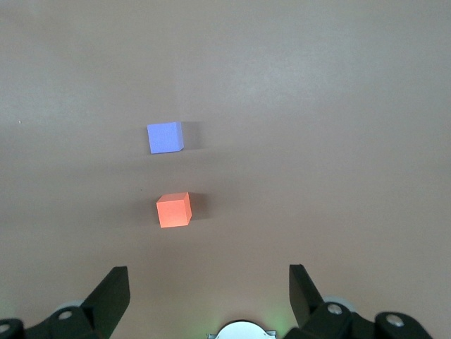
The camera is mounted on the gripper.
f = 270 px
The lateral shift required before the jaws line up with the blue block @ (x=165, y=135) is eleven centimetres to the left.
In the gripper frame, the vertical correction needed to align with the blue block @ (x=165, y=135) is eight centimetres up.
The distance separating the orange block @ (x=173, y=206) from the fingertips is forty-four centimetres.
